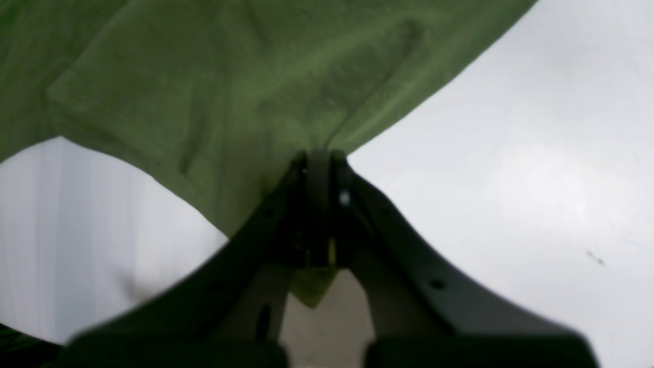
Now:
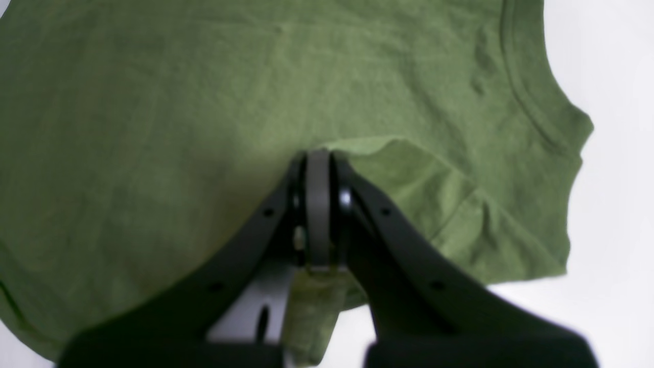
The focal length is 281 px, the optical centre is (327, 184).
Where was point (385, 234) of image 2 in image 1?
on the gripper
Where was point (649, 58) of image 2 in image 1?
out of view
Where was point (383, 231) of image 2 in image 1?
on the gripper
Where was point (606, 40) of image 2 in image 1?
out of view
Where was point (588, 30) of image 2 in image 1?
out of view
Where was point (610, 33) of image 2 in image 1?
out of view
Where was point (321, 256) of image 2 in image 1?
on the gripper
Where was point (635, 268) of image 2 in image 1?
out of view
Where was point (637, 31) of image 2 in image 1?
out of view
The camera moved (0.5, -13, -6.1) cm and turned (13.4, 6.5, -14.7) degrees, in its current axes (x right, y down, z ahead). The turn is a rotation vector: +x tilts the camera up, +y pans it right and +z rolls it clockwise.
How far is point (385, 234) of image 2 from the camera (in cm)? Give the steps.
In image 1: it moves with the camera, so can't triangulate
Depth by eye ~ 7.3 cm
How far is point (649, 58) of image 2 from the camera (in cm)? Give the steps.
In image 1: out of view, so can't triangulate
Depth by eye ~ 19.4 cm
